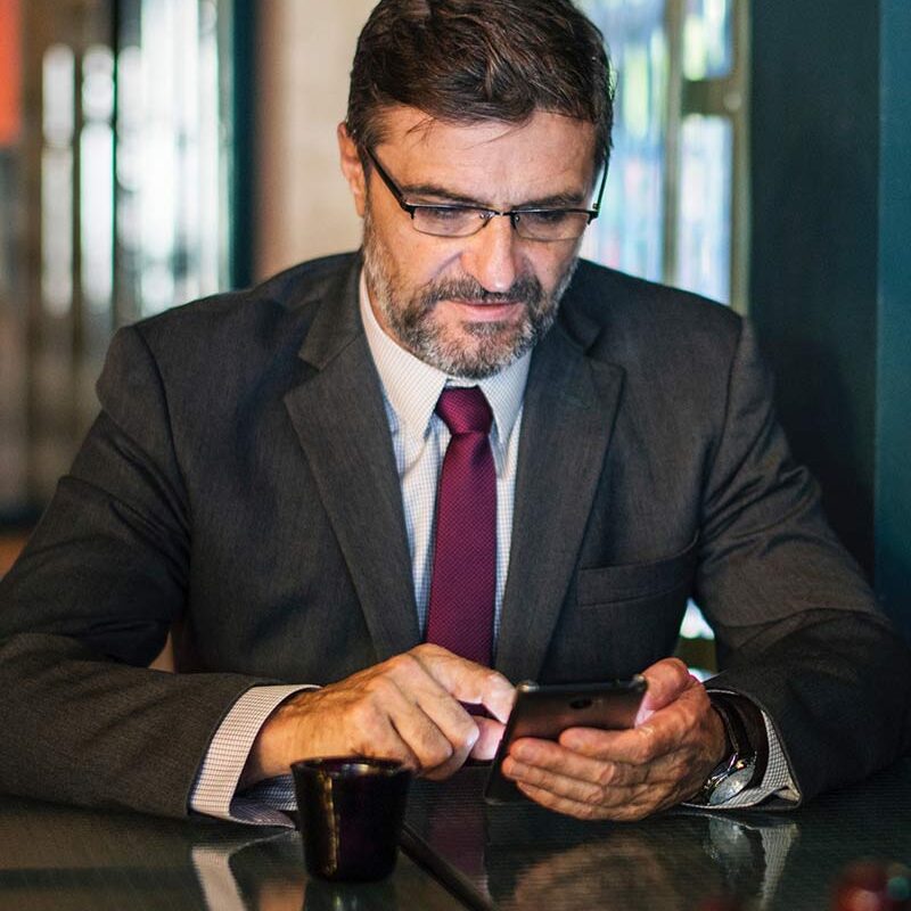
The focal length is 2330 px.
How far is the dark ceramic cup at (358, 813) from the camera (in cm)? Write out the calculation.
Opposite edges: (351, 757), (351, 883)
Actual size ~ 6.4 cm
Size in pixels = 883 - 757 = 126 px
Depth = focal length * actual size / size in pixels = 2330 * 6.4 / 126 = 118.3 cm
